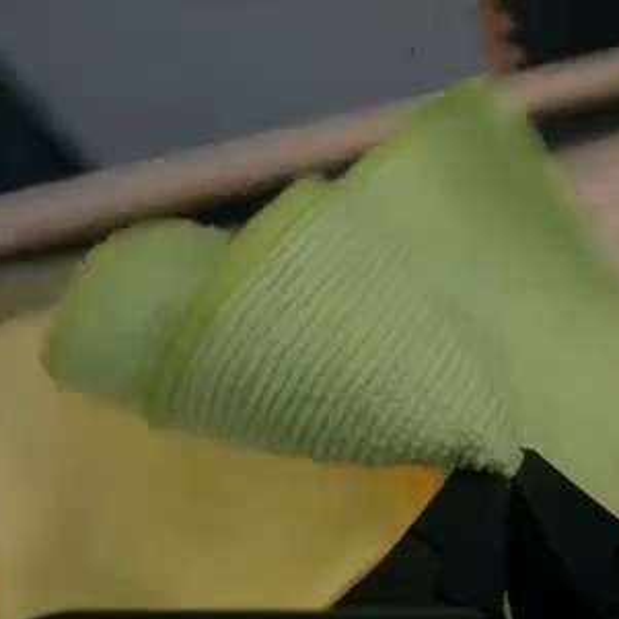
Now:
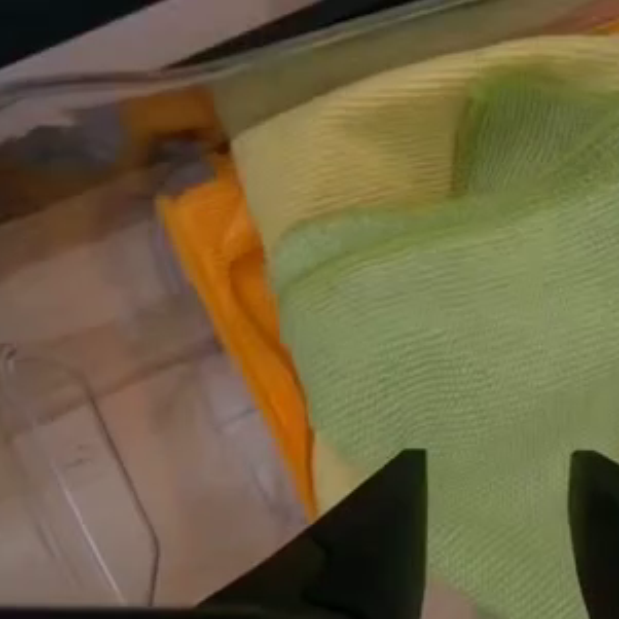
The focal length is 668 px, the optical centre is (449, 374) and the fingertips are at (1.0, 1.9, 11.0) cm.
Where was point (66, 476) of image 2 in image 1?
out of view
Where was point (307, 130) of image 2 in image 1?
[22, 343]
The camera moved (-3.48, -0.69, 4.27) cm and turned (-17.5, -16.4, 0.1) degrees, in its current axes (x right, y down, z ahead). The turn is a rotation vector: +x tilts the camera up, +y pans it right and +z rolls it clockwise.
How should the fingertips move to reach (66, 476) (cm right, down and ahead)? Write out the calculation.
Same point in image 1: out of view, so can't triangulate
Estimated depth: about 23.9 cm
Right of the camera = (x - centre x) * depth / focal length = (66 - 449) * 23.9 / 668 = -13.7 cm
Down from the camera = (y - centre y) * depth / focal length = (476 - 374) * 23.9 / 668 = 3.6 cm
From the fingertips = (right, down, depth) - fingertips = (-13.7, 3.6, 23.9) - (1.0, 1.9, 11.0) = (-14.7, 1.7, 12.9) cm
Between the fingers? no
